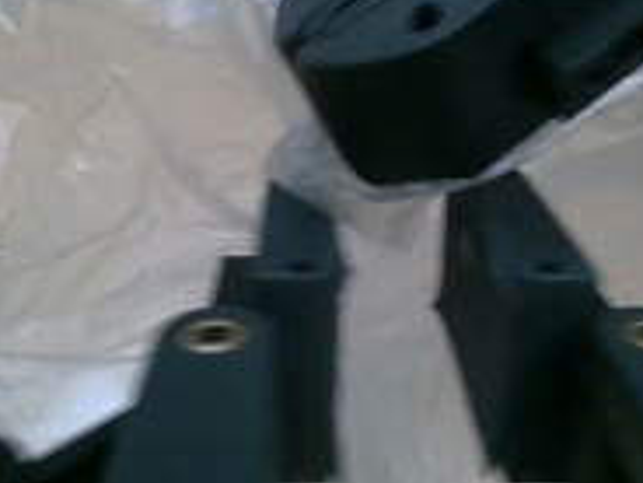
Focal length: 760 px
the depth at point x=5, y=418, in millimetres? It's 258 mm away.
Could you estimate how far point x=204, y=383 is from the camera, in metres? Its depth is about 0.067 m.
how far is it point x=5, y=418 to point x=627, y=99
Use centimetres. ~28.2 cm
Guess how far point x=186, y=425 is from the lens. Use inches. Point x=186, y=425 sits about 2.4 in away.
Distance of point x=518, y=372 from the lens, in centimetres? That's 7.7 cm.
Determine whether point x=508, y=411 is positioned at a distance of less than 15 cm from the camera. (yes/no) Yes
